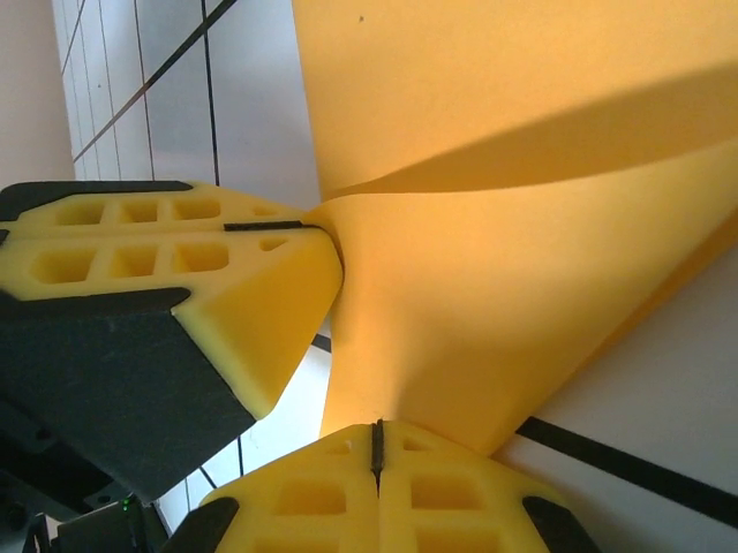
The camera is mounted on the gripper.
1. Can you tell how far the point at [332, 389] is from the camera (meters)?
0.114
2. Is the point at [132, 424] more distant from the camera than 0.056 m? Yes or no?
yes
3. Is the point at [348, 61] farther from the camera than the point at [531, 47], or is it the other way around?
point at [348, 61]
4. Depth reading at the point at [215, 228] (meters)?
0.096
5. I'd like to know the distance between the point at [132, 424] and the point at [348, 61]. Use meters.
0.085
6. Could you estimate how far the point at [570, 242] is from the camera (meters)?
0.060
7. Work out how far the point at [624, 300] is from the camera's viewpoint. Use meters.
0.057
